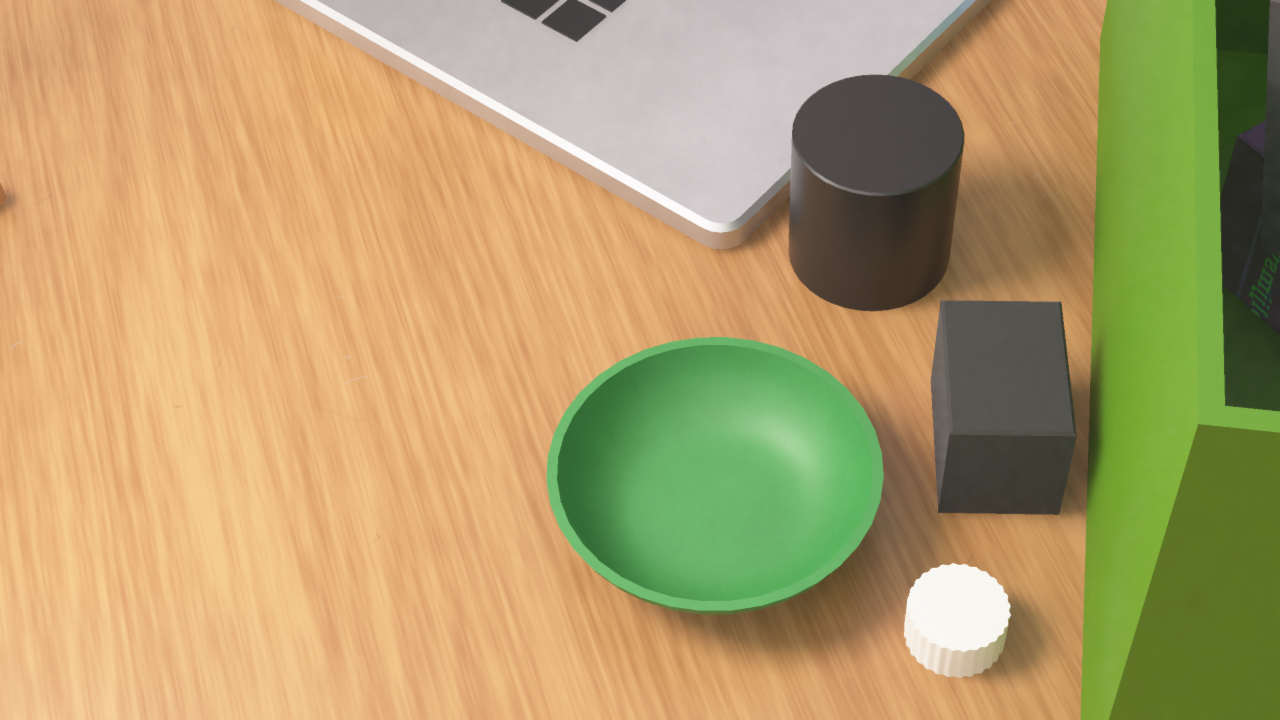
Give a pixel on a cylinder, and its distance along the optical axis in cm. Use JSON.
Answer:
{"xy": [873, 191], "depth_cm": 57.7}

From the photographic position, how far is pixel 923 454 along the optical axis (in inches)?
22.94

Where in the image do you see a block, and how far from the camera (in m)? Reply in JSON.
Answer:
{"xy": [1001, 407], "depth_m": 0.543}

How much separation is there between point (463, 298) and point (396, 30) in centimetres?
11.8

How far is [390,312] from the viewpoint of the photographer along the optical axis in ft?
2.051

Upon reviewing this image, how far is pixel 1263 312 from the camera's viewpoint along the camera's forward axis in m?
0.603

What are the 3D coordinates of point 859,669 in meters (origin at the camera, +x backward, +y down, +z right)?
(-0.538, 0.084, 0.060)

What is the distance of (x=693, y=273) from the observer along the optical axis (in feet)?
2.069

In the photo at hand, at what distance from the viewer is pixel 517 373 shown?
1.994 ft

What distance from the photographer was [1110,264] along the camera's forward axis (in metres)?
0.573

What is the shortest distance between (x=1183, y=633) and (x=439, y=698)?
20.5cm

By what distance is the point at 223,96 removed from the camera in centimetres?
69.0

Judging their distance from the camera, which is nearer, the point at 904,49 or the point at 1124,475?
the point at 1124,475

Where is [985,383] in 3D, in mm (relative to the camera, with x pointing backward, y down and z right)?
(-549, 7, 96)

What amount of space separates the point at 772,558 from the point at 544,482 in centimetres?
7.3

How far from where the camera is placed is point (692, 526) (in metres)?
0.565

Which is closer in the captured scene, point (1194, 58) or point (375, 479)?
point (1194, 58)

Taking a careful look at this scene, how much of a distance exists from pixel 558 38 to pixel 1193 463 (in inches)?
13.94

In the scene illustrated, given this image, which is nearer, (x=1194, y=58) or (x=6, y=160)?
(x=1194, y=58)
